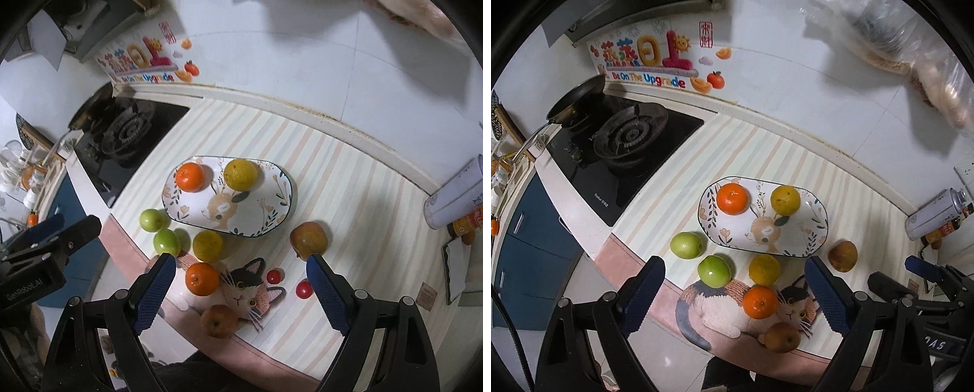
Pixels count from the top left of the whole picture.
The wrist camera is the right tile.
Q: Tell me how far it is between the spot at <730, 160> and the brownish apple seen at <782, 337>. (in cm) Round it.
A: 41cm.
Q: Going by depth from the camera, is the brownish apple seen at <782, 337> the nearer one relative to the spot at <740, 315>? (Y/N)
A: Y.
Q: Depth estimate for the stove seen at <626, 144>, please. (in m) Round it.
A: 0.45m.
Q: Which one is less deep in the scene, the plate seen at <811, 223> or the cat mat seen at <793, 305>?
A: The cat mat.
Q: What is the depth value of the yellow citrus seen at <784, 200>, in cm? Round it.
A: 35cm.
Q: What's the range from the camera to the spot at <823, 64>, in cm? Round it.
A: 28cm.
